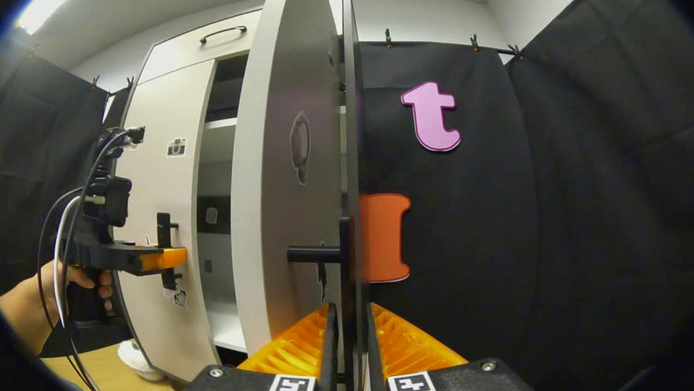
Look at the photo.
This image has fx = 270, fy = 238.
* **pixel (434, 28) to the tall double-door shoe cabinet at pixel (180, 154) dist:** 1.311 metres
* **pixel (469, 347) camera distance:** 0.518 metres
* **pixel (476, 167) range from camera:** 0.569 metres
* **pixel (162, 101) observed depth:** 0.271 metres
